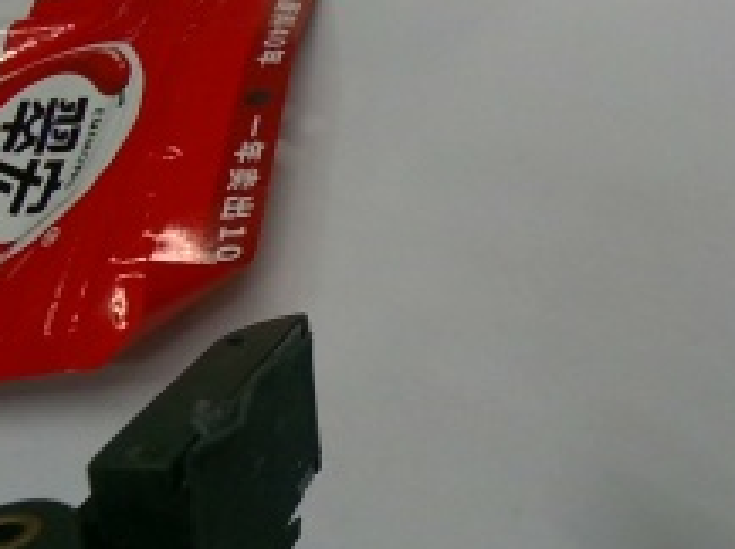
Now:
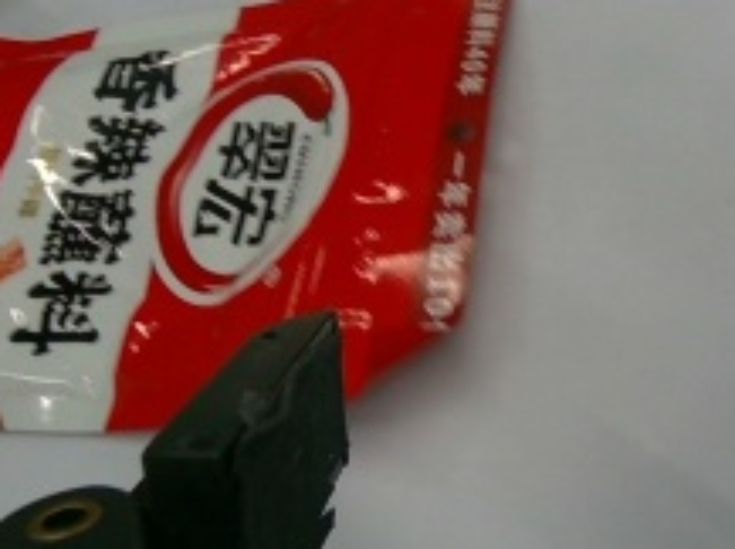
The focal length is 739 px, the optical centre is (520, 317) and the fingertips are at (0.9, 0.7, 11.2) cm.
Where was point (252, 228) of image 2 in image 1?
[33, 198]
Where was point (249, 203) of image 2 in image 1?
[32, 175]
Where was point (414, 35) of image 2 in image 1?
[218, 20]
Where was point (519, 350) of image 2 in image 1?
[316, 300]
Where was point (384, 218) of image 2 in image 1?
[175, 178]
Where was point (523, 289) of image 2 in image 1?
[321, 245]
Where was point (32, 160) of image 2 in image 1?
out of view
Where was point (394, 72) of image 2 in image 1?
[194, 50]
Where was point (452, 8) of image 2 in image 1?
out of view
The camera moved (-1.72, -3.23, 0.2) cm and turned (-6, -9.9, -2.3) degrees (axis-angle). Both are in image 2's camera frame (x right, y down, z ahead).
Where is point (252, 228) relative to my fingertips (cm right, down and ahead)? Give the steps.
Match in image 1: (33, 198)
Lens distortion: small
Without the rotation = (33, 198) rotated by (6, 9.9, 2.3) degrees = (197, 116)
Parallax in y = 116 - 228 = -112 px
Pixels from centre = 116 - 317 = -201 px
Depth = (focal length * move down - pixels from centre * move ahead) / parallax = (739 * (-3.23) - (-201) * 0.2) / (-112) = (-2386.97 - (-40.2)) / (-112) = -2346.77 / (-112) = 21.0 cm
Right of the camera = (x - centre x) * depth / focal length = (252 - 520) * 21.0 / 739 = -7.6 cm
Down from the camera = (y - centre y) * depth / focal length = (228 - 317) * 21.0 / 739 = -2.5 cm
Offset = (right, down, depth) - fingertips = (-7.6, -2.5, 21.0) - (0.9, 0.7, 11.2) = (-8.5, -3.2, 9.8) cm
Between the fingers? no
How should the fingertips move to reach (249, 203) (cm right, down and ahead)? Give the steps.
Match in image 1: (32, 175)
Lens distortion: small
Without the rotation = (32, 175) rotated by (6, 9.9, 2.3) degrees = (195, 94)
Parallax in y = 94 - 203 = -109 px
Pixels from centre = 94 - 317 = -223 px
Depth = (focal length * move down - pixels from centre * move ahead) / parallax = (739 * (-3.23) - (-223) * 0.2) / (-109) = (-2386.97 - (-44.6)) / (-109) = -2342.37 / (-109) = 21.5 cm
Right of the camera = (x - centre x) * depth / focal length = (249 - 520) * 21.5 / 739 = -7.9 cm
Down from the camera = (y - centre y) * depth / focal length = (203 - 317) * 21.5 / 739 = -3.3 cm
Offset = (right, down, depth) - fingertips = (-7.9, -3.3, 21.5) - (0.9, 0.7, 11.2) = (-8.8, -4.0, 10.3) cm
Between the fingers? no
